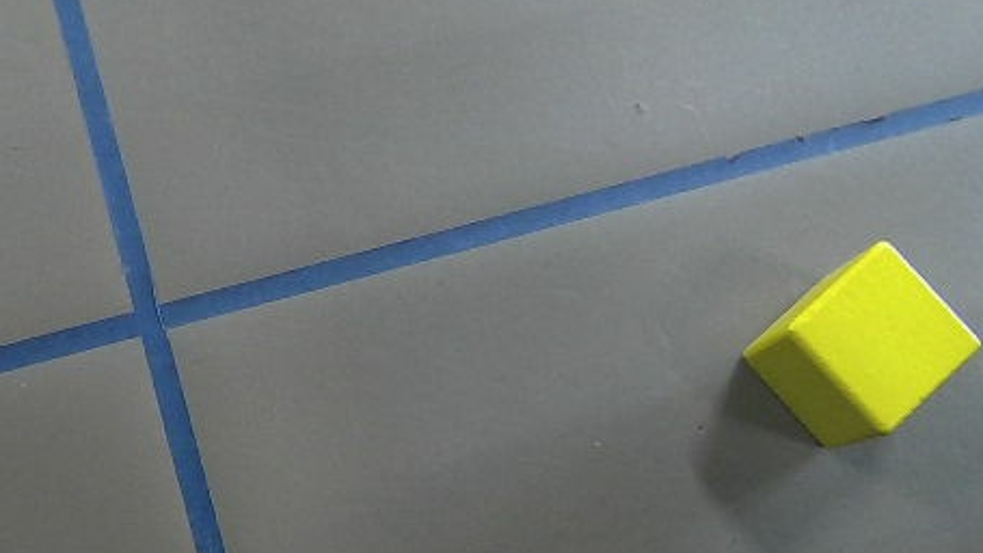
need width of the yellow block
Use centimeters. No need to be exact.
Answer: about 6 cm
